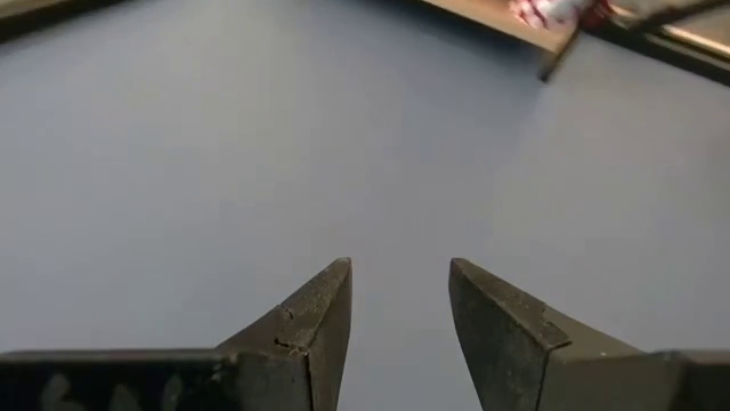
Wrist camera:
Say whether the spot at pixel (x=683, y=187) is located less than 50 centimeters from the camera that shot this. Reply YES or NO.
YES
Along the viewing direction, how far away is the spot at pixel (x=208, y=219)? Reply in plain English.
Around 22.2 centimeters.
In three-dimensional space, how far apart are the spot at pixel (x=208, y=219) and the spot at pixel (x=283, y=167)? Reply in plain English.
Straight line: 6.4 centimeters.
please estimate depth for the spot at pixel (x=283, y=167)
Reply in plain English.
Its depth is about 26.0 centimeters.
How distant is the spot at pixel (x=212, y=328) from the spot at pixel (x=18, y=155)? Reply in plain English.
Straight line: 17.2 centimeters.
